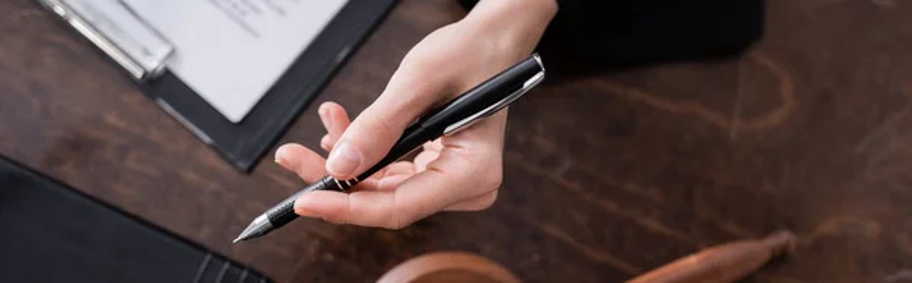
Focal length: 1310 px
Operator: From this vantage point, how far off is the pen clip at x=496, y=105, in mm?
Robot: 497 mm.
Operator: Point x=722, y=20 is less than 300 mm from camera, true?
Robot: No.
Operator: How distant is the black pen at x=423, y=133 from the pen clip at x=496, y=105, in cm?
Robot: 3.0 cm.
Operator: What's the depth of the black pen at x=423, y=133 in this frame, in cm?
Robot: 49.9 cm.
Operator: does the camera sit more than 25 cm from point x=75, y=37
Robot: Yes.
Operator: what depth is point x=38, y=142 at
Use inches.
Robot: 22.4 in.
